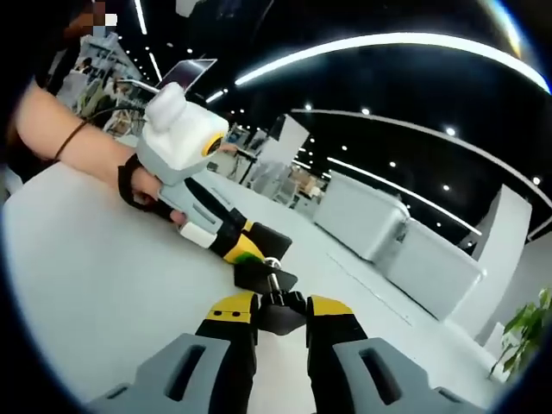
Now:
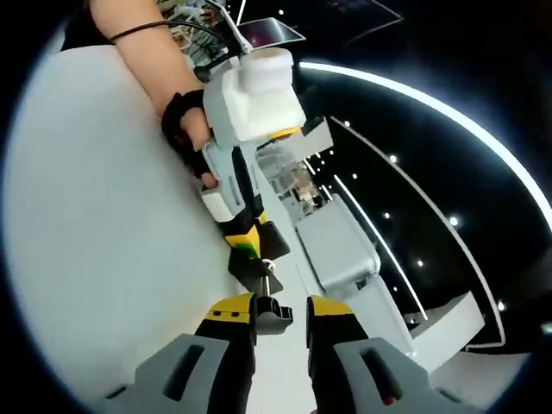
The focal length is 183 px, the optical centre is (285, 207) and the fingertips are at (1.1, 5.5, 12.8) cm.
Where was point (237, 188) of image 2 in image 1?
[206, 211]
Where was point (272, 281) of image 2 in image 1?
[281, 276]
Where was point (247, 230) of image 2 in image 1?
[236, 241]
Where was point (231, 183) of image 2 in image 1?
[198, 209]
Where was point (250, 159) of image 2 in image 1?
[208, 183]
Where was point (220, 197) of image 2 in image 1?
[193, 224]
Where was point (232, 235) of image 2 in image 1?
[227, 252]
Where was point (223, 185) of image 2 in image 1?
[190, 213]
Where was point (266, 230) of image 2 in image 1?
[257, 233]
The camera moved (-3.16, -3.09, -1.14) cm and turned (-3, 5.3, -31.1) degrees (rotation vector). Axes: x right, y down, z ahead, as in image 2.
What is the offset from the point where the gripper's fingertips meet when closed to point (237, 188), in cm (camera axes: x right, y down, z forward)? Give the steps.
In image 1: (206, 211)
Lens distortion: too large to triangulate
Estimated depth: about 16.4 cm
Right of the camera = (x - centre x) * depth / focal length = (237 - 285) * 16.4 / 183 = -4.3 cm
Down from the camera = (y - centre y) * depth / focal length = (188 - 207) * 16.4 / 183 = -1.7 cm
Offset = (right, down, depth) - fingertips = (-4.3, -1.7, 16.4) - (1.1, 5.5, 12.8) = (-5.4, -7.2, 3.6) cm
Between the fingers? no
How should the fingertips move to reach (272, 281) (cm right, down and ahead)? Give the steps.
In image 1: (281, 276)
Lens distortion: small
With the camera's turn undone = (281, 276) rotated by (3, -5.3, 31.1) degrees = (232, 250)
Disparity in x = 232 - 272 = -40 px
Pixels from centre = 232 - 285 = -53 px
Depth = (focal length * move right - pixels from centre * move ahead) / disparity = (183 * (-3.16) - (-53) * (-1.14)) / (-40) = (-578.28 - 60.42) / (-40) = -638.7 / (-40) = 16.0 cm
Right of the camera: about -1.1 cm
Down from the camera: about 6.8 cm
Offset = (right, down, depth) - fingertips = (-1.1, 6.8, 16.0) - (1.1, 5.5, 12.8) = (-2.2, 1.3, 3.2) cm
Between the fingers? no
